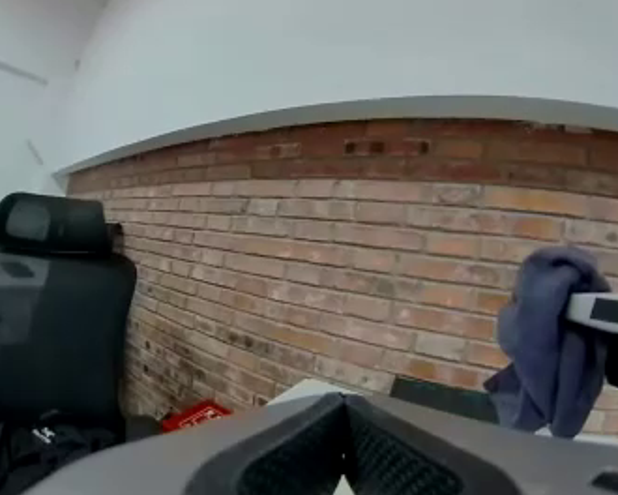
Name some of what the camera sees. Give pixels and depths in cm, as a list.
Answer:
- cloth (551,336): 18.9 cm

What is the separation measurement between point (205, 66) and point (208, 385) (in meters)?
1.106

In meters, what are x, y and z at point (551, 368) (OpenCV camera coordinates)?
(0.214, 0.109, 0.186)

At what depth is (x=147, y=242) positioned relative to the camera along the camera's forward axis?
1.179 meters

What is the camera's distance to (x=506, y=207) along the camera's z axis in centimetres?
53.5

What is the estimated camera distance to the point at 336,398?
0.102 m

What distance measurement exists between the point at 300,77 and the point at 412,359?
2.450 ft

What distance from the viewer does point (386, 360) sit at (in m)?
0.638

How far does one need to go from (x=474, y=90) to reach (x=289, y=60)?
481mm

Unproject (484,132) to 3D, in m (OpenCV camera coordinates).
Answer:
(0.407, -0.278, 0.567)

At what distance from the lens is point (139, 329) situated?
46.20 inches

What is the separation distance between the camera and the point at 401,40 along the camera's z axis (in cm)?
53.7

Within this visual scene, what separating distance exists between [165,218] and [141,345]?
584mm

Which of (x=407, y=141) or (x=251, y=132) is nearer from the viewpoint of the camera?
(x=407, y=141)

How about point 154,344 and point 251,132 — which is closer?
point 251,132

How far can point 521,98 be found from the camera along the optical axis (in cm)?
41.7

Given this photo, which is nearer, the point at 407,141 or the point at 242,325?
the point at 407,141

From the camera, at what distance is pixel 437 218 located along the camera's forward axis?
0.611 meters
